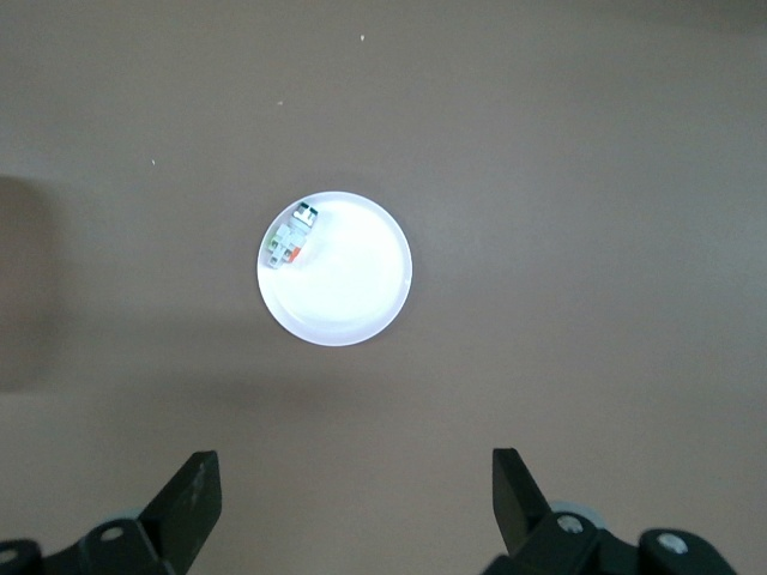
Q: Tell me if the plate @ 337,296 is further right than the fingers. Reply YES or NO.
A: NO.
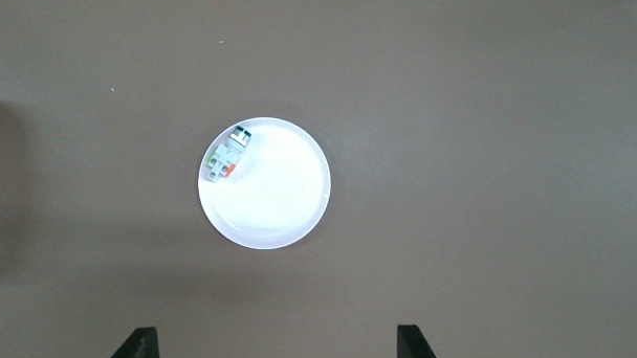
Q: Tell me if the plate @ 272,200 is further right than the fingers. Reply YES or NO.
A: NO.
